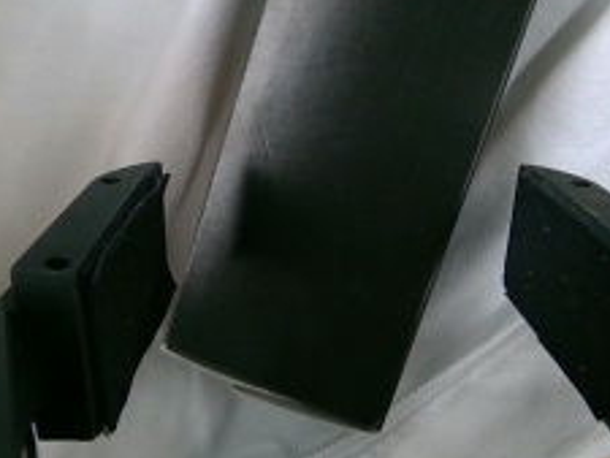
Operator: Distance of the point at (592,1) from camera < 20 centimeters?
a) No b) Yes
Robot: b)
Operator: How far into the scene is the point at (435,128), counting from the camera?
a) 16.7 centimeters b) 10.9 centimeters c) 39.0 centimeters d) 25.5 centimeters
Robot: b)
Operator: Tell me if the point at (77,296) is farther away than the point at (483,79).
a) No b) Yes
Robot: a)
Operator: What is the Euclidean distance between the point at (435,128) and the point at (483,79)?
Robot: 1.2 centimeters.
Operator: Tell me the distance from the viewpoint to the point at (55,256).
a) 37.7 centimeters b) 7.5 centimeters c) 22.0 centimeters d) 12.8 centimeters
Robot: b)
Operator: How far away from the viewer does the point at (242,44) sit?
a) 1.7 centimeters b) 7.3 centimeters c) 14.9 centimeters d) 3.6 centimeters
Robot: c)
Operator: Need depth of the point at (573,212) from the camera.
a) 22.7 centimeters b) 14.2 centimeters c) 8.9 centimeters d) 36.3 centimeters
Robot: c)
